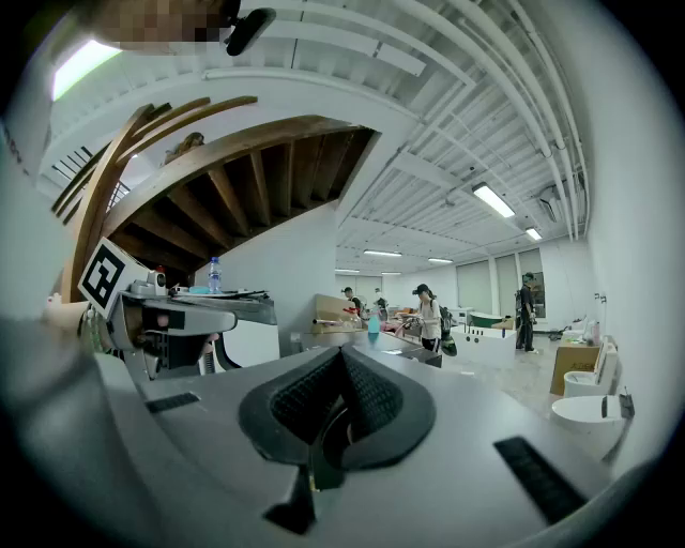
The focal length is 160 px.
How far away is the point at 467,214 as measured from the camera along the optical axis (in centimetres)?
259.9

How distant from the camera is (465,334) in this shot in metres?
2.845

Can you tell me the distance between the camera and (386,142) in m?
1.167

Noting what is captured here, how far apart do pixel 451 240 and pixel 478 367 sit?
9.993 feet

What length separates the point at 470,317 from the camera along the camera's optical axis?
421.3 cm

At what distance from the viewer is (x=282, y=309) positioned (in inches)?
74.28

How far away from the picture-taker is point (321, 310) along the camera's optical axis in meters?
1.892

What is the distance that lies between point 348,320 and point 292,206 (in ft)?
5.099

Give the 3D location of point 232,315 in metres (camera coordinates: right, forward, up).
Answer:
(-0.129, 0.163, -0.053)

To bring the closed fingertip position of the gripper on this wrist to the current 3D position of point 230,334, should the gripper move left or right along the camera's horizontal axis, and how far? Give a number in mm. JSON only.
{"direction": "left", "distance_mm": 468}

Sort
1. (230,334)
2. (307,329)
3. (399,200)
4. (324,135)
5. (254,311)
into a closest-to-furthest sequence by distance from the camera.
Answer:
1. (230,334)
2. (254,311)
3. (324,135)
4. (307,329)
5. (399,200)

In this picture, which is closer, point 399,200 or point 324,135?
point 324,135

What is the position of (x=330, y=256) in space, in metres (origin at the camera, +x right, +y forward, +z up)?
(-0.191, 2.262, 0.189)

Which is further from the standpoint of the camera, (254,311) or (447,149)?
(447,149)

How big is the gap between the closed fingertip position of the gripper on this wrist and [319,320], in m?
1.234

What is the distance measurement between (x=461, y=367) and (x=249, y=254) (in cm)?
412.6

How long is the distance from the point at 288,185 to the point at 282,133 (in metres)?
0.597

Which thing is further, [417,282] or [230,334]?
[417,282]

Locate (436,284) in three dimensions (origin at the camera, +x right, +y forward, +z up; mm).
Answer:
(3039, 4917, -475)

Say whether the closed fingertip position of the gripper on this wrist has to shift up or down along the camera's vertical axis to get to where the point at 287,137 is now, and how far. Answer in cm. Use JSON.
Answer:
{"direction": "up", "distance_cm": 86.2}

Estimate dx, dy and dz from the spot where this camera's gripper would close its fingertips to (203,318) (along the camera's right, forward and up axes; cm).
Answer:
(-13.6, 2.6, 0.3)

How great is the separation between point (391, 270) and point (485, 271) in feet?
10.258

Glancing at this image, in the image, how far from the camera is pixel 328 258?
2.243m

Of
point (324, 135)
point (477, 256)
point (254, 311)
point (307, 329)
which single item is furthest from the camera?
point (477, 256)

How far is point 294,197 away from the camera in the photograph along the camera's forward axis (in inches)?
70.60

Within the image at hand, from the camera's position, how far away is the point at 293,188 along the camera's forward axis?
64.33 inches

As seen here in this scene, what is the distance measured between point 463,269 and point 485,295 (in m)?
1.087
